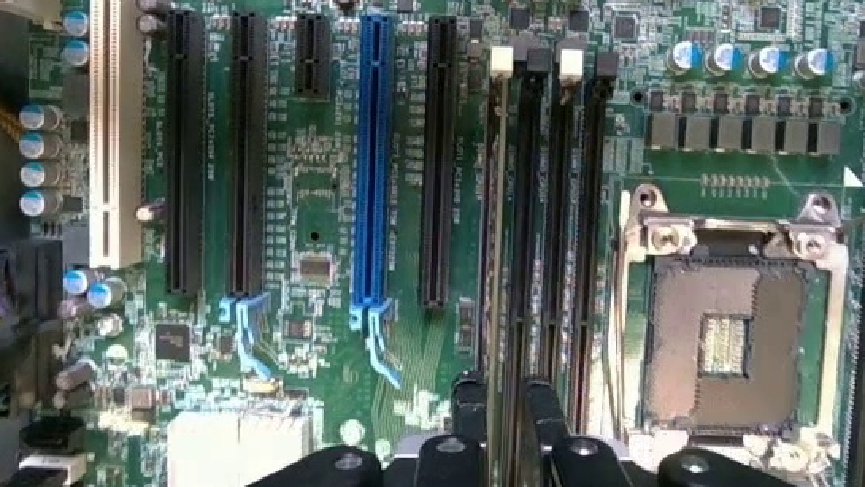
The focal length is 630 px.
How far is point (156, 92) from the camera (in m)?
0.20
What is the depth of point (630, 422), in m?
0.20
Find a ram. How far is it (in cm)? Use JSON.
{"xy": [499, 286], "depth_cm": 20.0}
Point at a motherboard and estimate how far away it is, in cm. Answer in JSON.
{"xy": [308, 221], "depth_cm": 20.4}
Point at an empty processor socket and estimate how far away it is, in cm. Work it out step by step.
Location: (729, 341)
Edges: (715, 434), (732, 259)
Span in pixels = sqrt((732 - 715)^2 + (434 - 259)^2) = 176 px
Actual span ≈ 5.8 cm
Depth = focal length * actual span / span in pixels = 630 * 5.8 / 176 = 20.8 cm
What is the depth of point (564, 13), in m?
0.20
